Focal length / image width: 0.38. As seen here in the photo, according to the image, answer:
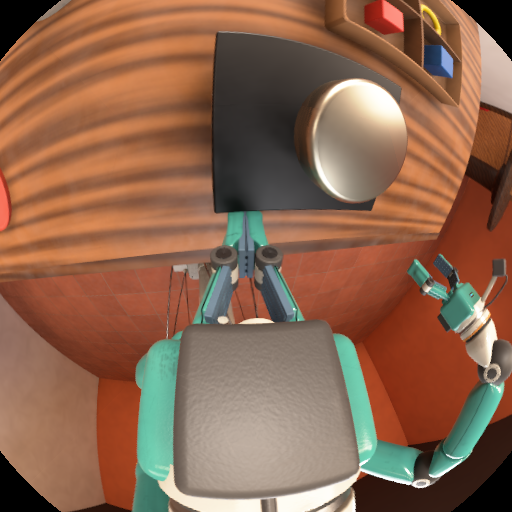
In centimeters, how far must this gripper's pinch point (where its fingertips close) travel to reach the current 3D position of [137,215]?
15.1

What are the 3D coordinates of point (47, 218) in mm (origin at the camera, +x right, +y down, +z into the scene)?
(-288, -52, 152)

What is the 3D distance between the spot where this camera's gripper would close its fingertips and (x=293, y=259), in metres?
1.45

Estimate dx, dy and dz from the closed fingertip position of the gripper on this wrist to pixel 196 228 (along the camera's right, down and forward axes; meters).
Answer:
(-0.066, -0.019, 0.095)

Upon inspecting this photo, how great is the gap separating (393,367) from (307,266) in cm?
374.3

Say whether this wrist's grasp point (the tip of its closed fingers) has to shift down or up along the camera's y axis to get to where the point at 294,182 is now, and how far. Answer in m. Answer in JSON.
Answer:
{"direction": "up", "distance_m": 0.035}

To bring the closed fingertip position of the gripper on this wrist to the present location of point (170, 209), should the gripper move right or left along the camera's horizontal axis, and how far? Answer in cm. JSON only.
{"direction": "left", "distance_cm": 9.1}

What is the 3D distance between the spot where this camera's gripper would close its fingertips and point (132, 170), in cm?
14.8

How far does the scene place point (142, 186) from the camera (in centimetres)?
17.8

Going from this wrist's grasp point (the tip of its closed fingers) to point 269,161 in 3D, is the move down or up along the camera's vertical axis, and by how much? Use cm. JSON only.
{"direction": "up", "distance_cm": 4.4}

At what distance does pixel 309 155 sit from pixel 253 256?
2.41 inches

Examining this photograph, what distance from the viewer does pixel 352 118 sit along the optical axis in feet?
0.20

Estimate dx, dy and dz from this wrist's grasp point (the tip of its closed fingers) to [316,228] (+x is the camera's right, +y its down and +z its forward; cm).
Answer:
(9.6, -2.5, 13.7)

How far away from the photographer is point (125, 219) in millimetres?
196

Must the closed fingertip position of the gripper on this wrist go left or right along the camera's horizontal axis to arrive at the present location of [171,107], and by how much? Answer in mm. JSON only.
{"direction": "left", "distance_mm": 73}

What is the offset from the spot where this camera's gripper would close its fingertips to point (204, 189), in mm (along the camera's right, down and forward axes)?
(-49, -58, 65)

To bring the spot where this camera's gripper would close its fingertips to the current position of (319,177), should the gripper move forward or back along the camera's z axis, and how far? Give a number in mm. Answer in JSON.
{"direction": "back", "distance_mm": 58}

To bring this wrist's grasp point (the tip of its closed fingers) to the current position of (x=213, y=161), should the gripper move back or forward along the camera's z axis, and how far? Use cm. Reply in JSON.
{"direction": "back", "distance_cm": 3.2}

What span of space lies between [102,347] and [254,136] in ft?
10.31

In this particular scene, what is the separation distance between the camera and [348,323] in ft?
9.43
